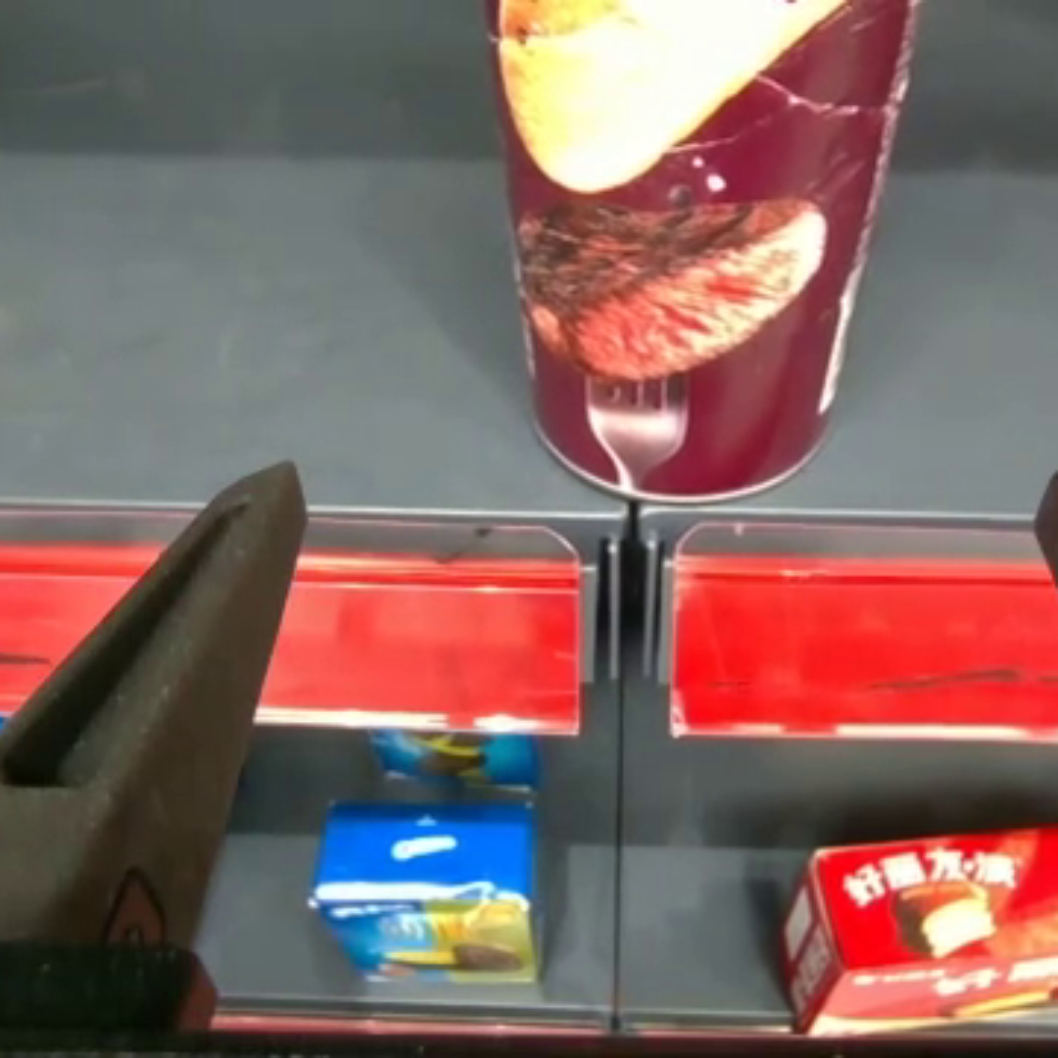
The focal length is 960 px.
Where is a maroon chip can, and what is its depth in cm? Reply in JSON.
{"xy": [703, 113], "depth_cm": 13.6}
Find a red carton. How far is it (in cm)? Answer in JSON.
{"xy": [1021, 921], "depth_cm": 42.8}
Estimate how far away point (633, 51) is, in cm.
13.2
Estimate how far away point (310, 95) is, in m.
0.306
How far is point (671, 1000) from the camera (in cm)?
51.1
